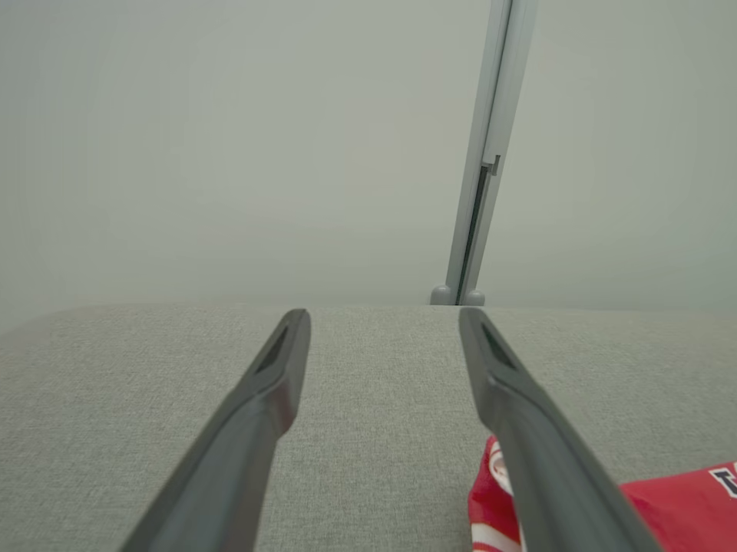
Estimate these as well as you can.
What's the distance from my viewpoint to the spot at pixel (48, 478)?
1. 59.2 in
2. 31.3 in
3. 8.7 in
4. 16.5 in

3

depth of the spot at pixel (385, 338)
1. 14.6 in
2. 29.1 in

1

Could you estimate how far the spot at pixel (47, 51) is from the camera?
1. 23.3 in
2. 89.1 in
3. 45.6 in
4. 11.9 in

1

